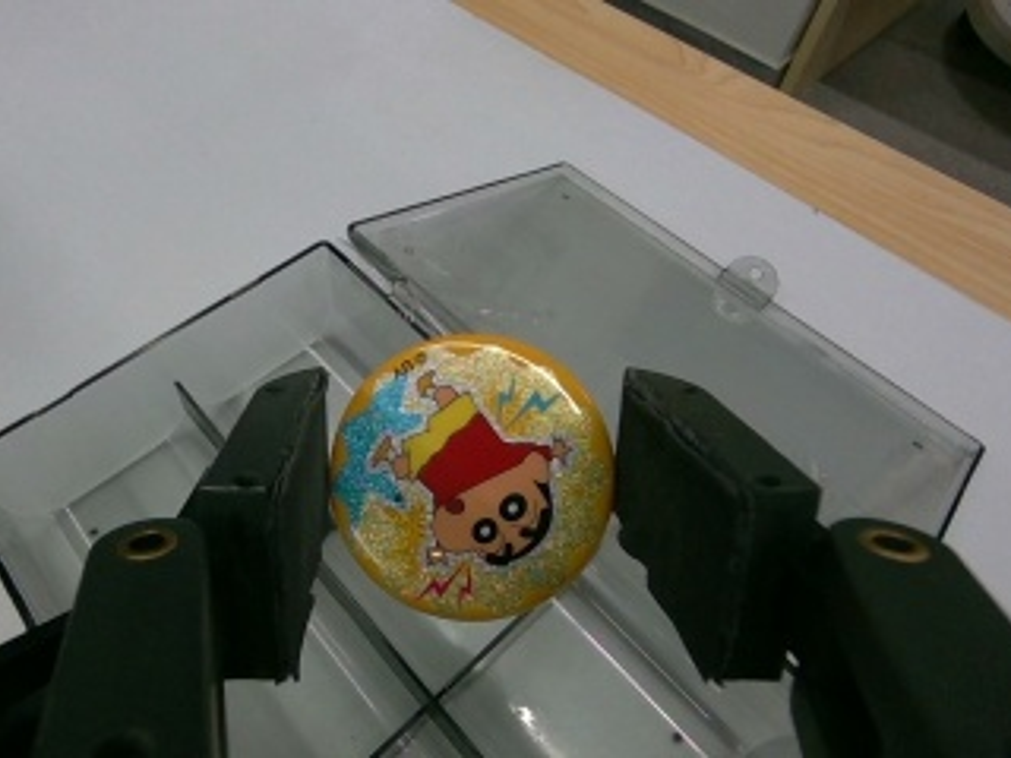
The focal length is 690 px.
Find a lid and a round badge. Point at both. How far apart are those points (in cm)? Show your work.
Lid: pixel (522, 260), depth ~ 25.2 cm
Round badge: pixel (472, 459), depth ~ 8.9 cm
Gap in the image plane ~ 6.4 cm
Depth gap = 25.2 - 8.9 = 16.3 cm
Straight-line distance = sqrt(gap in the image plane**2 + depth gap**2) = sqrt(6.4**2 + 16.3**2) = 17.5 cm
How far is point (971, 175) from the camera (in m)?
1.215
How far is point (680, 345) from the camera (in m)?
0.241
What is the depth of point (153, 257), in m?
0.270
